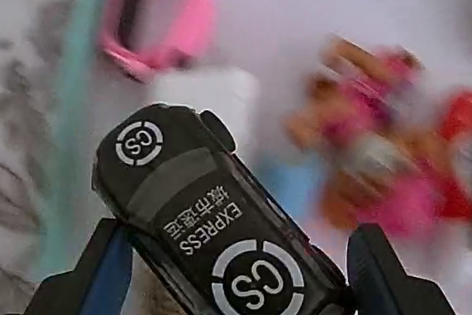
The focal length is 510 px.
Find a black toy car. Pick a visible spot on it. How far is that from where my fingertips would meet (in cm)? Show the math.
Where the fingertips would meet: pixel (238, 237), depth ~ 12.9 cm
Black toy car: pixel (220, 234), depth ~ 10.1 cm
Forward = object depth - fingertip depth = 10.1 - 12.9 = -2.8 cm
Right of the fingertips ~ -0.4 cm
Down from the fingertips ~ -0.8 cm
Distance = sqrt(forward**2 + right**2 + down**2) = sqrt((-2.8)**2 + (-0.4)**2 + (-0.8)**2) = 2.9 cm
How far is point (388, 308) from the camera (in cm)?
8.6
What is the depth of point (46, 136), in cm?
22.5
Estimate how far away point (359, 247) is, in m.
0.106
